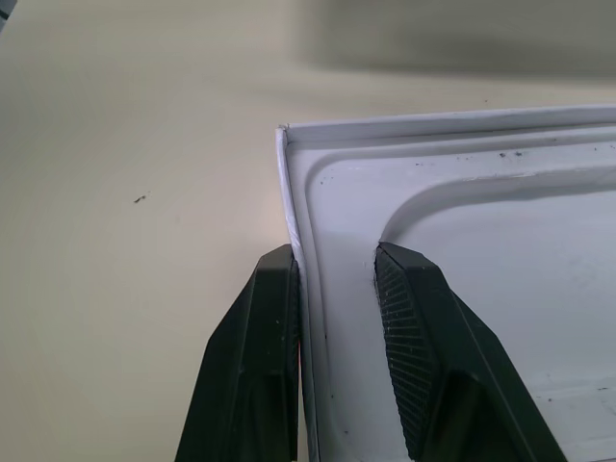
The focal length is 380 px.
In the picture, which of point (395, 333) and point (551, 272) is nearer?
point (395, 333)

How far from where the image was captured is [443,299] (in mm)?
69

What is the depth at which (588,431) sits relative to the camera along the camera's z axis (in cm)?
8.8

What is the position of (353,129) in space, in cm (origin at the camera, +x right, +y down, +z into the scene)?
(1.5, -3.0, 11.2)

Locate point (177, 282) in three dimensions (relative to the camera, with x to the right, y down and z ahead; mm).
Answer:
(-38, 16, 116)

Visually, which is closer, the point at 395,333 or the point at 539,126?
the point at 395,333

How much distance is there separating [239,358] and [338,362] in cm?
3.3

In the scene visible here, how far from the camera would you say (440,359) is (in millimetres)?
60

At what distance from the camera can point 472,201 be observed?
0.113 m

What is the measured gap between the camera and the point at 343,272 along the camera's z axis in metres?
0.097

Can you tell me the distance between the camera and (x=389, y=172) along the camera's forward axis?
0.364ft

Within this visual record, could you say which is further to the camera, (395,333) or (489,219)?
(489,219)

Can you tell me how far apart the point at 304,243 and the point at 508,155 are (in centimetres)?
6.8

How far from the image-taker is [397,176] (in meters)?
0.110

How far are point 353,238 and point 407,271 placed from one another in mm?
28

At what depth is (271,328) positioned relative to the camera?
0.066m

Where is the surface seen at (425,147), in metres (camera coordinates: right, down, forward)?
(0.037, -0.025, 0.114)

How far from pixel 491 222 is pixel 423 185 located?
0.024 m

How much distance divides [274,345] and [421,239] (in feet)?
0.204

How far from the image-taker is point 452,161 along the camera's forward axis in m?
0.112

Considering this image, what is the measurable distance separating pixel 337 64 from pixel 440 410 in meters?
0.139
